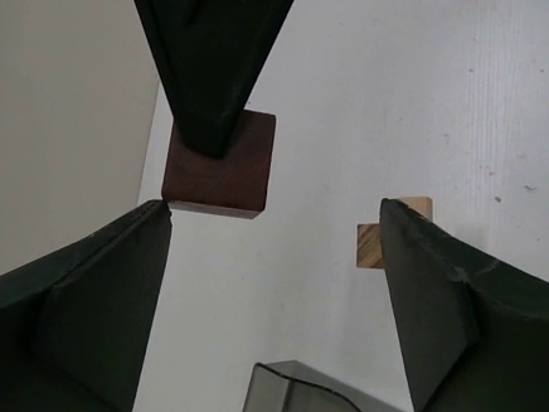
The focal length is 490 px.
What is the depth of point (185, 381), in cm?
58.9
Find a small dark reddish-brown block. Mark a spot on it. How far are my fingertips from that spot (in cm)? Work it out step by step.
Where the fingertips would meet: at (271, 210), depth ≈ 14.9 cm
Small dark reddish-brown block: at (229, 184), depth ≈ 14.3 cm
Ahead = object depth - fingertip depth = 14.3 - 14.9 = -0.6 cm
Right of the fingertips ≈ -1.2 cm
Down from the fingertips ≈ -0.8 cm
Straight-line distance = √(ahead² + right² + down²) = √((-0.6)² + (-1.2)² + (-0.8)²) = 1.6 cm
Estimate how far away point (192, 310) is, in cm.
60.8
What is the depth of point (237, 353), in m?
0.557
